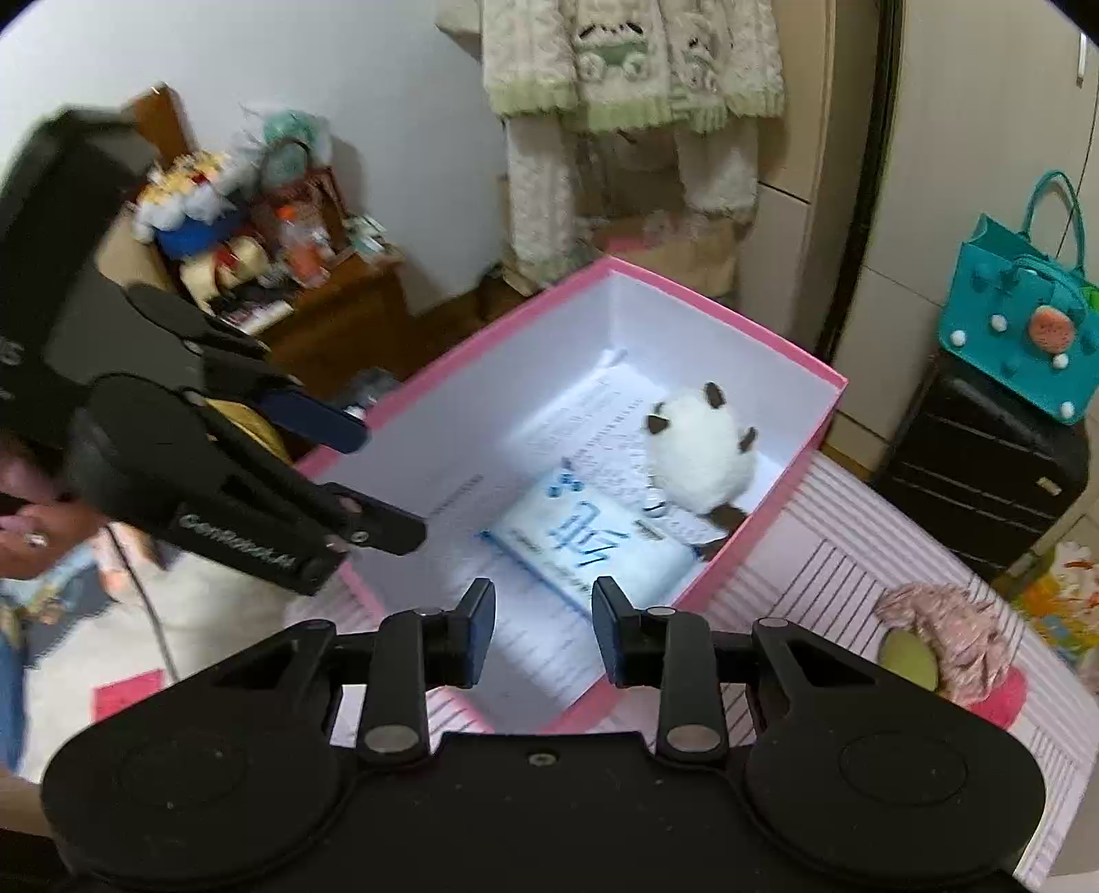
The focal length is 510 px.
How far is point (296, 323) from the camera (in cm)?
87.0
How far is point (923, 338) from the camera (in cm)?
75.1
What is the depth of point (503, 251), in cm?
137.3
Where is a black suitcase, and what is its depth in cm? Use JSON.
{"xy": [979, 466], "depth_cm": 59.4}
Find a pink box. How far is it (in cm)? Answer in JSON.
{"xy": [562, 379], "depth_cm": 41.1}
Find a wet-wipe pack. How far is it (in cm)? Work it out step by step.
Position in the image: (567, 528)
Endpoints: (557, 591), (621, 505)
Size in the image = √((621 - 557)² + (591 - 505)²) = 107 px
Physical size ≈ 7.1 cm
Distance = focal length × physical size / size in the image = 510 × 7.1 / 107 = 33.8 cm
